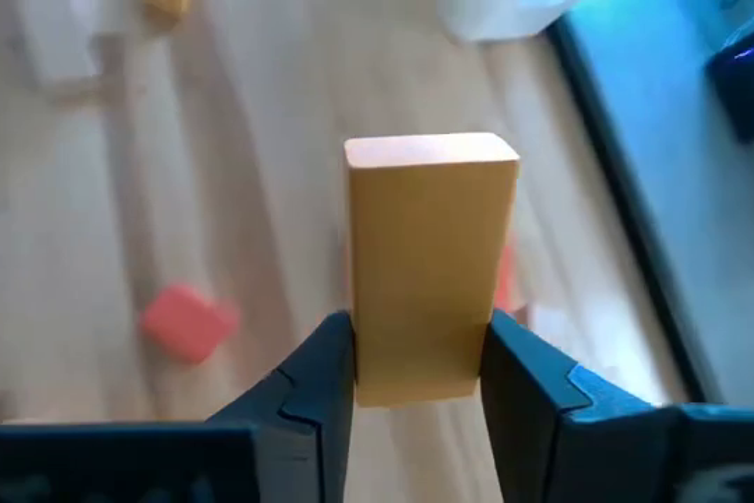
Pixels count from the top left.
<question>will need to grip the red block at pixel <187, 323>, how wide is it
Tell me briefly.</question>
<answer>roughly 4.1cm</answer>
<question>Give me the range from the camera to the plain tan wooden bar at pixel <433, 180>. Tell me briefly.</question>
<answer>About 7.7cm.</answer>
<question>Does the plain tan wooden bar at pixel <433, 180> surpass 1cm in width? Write 1 for yes and 0 for no.</question>
<answer>1</answer>
<question>Estimate the camera's range to the red block at pixel <187, 323>. Tell me briefly.</question>
<answer>I'd estimate 23.6cm.</answer>
